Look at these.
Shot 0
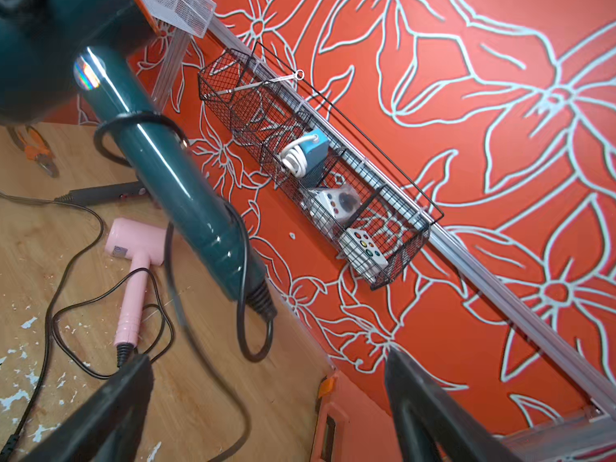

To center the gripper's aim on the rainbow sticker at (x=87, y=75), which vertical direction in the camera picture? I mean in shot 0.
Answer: Up.
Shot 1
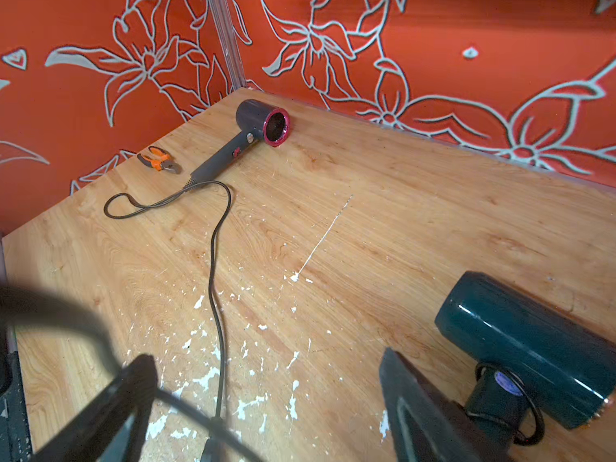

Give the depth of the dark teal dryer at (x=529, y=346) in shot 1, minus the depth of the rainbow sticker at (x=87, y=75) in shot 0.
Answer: 2.8 inches.
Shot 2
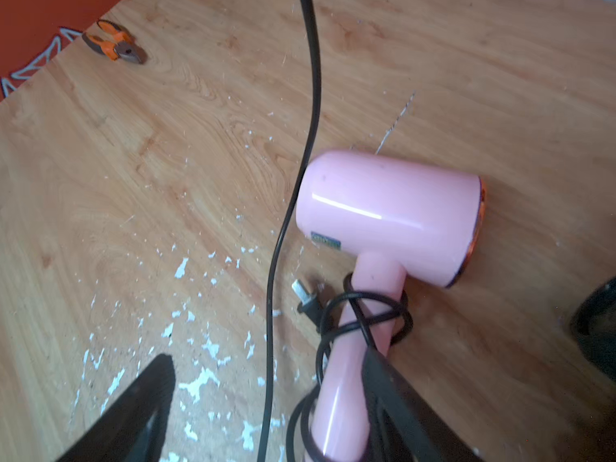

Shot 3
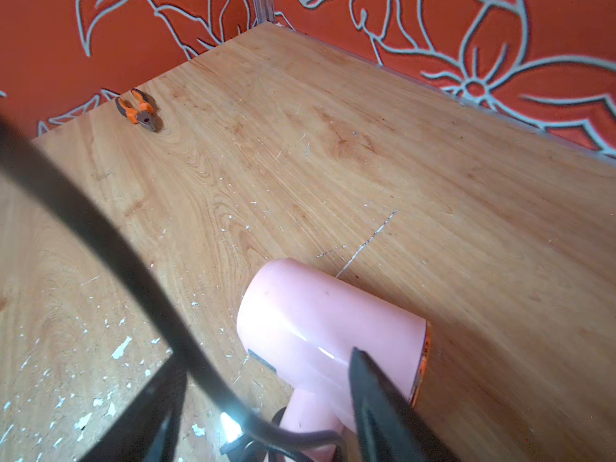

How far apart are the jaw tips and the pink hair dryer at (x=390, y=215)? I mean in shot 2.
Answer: 5.7 inches.
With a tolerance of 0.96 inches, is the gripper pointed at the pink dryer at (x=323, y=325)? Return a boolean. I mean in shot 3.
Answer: False
